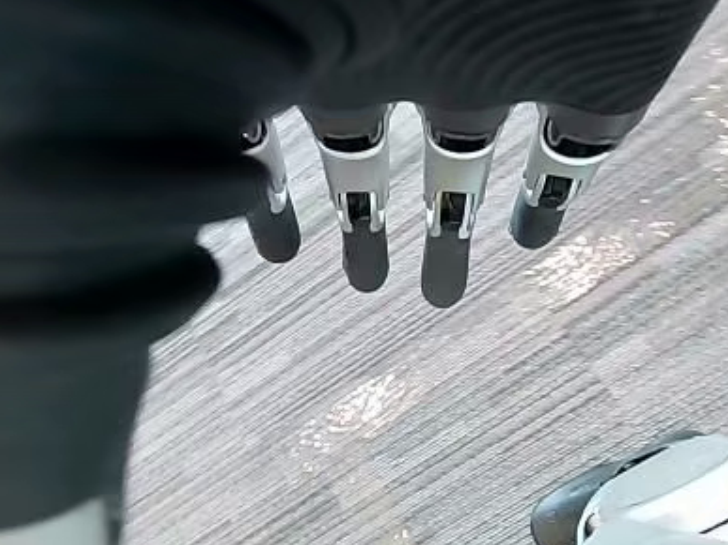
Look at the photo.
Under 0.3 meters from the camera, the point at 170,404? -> No.
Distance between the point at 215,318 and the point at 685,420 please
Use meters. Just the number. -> 0.519
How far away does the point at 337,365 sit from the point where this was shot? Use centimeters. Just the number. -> 61.7
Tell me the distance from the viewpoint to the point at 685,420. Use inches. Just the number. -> 19.4
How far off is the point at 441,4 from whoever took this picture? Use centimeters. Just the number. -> 6.4
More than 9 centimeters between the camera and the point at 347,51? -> No.
